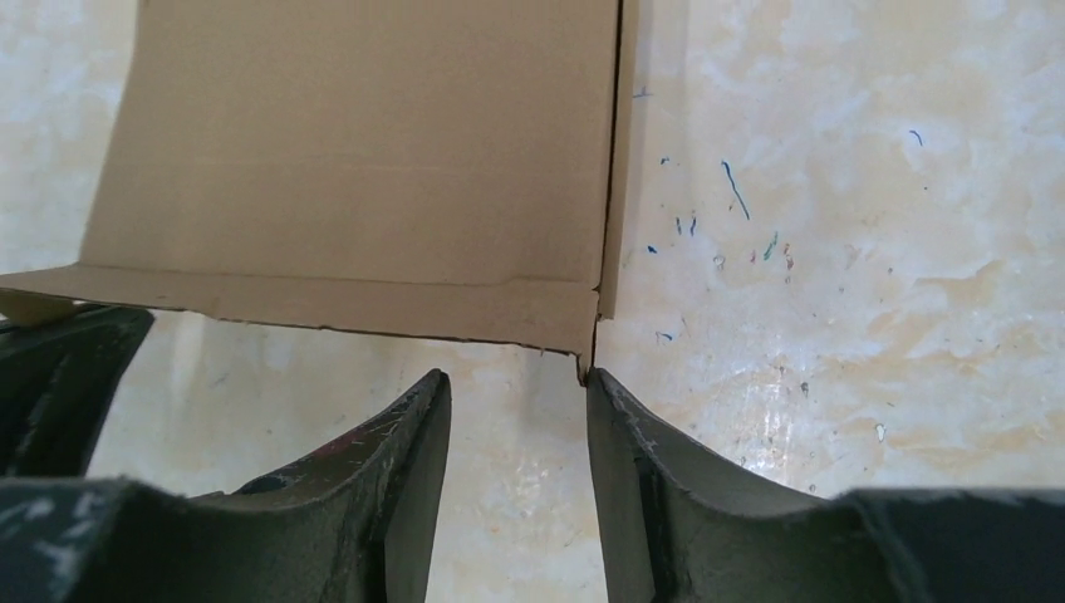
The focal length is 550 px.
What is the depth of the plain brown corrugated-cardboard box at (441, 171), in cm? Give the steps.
Physical span ~ 19.7 cm
Opposite edges: (111, 141), (623, 188)
Apparent span = sqrt((623 - 111)**2 + (188 - 141)**2) = 514 px
Distance from the camera = focal length * physical span / apparent span = 550 * 19.7 / 514 = 21.1 cm
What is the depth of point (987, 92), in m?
0.193
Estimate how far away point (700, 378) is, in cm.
20.8
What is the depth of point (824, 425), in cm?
20.0
